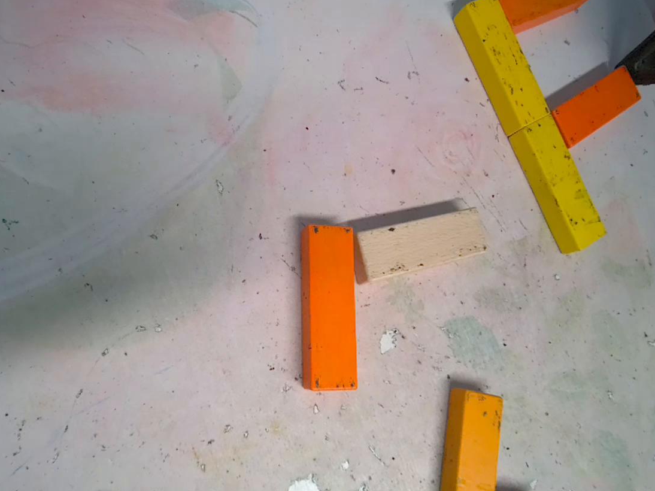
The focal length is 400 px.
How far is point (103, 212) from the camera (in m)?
0.218
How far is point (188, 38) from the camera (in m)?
0.240
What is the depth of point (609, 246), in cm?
30.2
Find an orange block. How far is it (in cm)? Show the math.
Location: (326, 242)
Edges: (302, 308), (354, 307)
Apparent size = √((354 - 302)² + (308 - 307)²) = 52 px
Real size ≈ 3.1 cm
Depth = focal length × real size / apparent size = 400 × 3.1 / 52 = 23.8 cm
